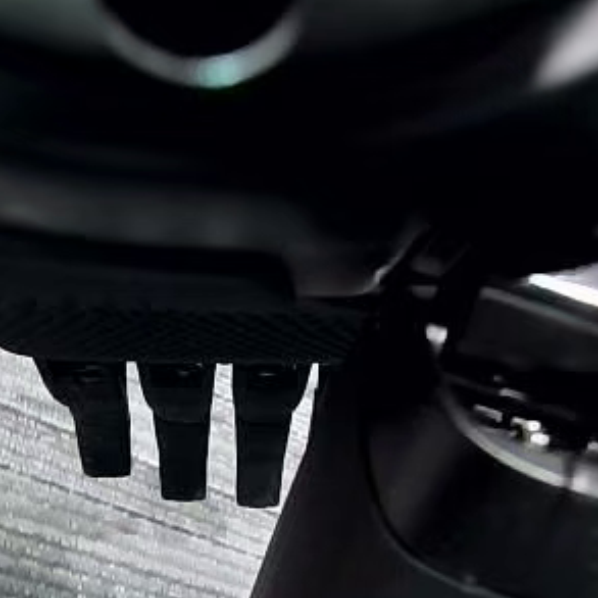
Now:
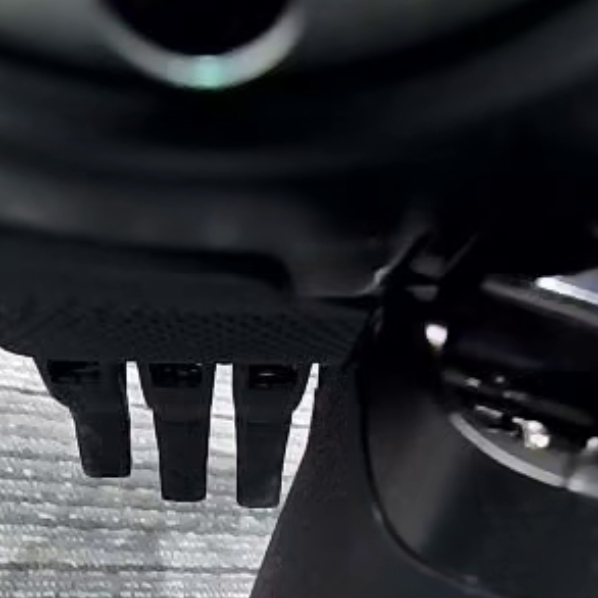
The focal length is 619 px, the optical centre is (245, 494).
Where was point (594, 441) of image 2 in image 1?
on the gripper
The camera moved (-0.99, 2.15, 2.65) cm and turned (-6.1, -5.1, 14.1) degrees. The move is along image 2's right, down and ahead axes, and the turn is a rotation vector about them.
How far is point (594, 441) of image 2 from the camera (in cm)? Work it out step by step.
In image 1: it moves with the camera, so can't triangulate
Estimated depth ~ 5.6 cm
